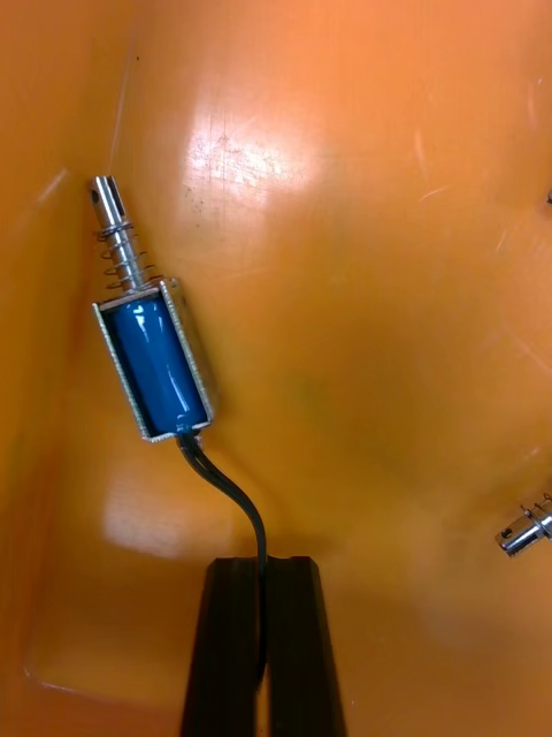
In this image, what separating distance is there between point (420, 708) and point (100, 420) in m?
0.116

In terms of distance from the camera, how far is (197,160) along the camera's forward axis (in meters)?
0.091

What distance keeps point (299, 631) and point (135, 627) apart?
58 mm

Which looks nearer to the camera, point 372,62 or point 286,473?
point 372,62

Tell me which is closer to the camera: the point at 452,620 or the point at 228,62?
the point at 228,62

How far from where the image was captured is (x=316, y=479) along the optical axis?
107mm

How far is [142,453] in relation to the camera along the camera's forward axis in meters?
0.106

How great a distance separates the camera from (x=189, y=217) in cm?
9.3

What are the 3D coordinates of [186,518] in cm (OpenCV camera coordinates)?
(-1.9, 3.9, 11.0)

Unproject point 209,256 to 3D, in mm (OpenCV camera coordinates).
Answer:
(-12, -21, 95)

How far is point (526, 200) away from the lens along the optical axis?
0.092m

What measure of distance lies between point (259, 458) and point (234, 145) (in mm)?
68

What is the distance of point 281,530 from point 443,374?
53mm

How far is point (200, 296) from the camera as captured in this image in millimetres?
97

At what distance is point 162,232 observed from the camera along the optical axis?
3.71 inches

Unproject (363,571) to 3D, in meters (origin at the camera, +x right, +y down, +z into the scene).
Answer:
(0.025, 0.054, 0.113)

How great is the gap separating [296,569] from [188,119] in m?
0.095

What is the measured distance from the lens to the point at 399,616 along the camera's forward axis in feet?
0.380

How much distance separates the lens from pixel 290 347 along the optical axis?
0.326 feet
